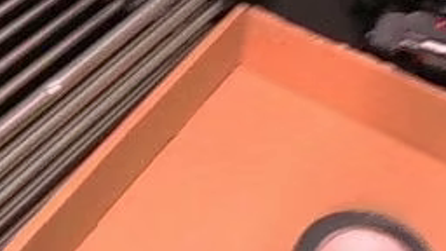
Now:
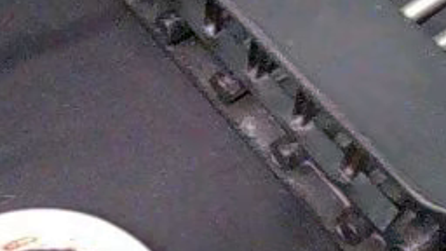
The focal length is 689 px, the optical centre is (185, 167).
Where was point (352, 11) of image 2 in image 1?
out of view
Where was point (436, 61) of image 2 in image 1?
out of view
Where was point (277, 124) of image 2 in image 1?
out of view
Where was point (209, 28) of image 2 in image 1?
out of view
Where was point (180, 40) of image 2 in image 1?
out of view
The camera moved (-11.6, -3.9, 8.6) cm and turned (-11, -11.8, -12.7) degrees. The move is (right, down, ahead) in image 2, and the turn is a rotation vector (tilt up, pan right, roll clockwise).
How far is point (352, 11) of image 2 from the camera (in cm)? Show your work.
Same point in image 1: out of view, so can't triangulate
Estimated depth ≈ 15.3 cm
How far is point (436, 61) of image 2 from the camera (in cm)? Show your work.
Same point in image 1: out of view, so can't triangulate
Estimated depth ≈ 14.6 cm
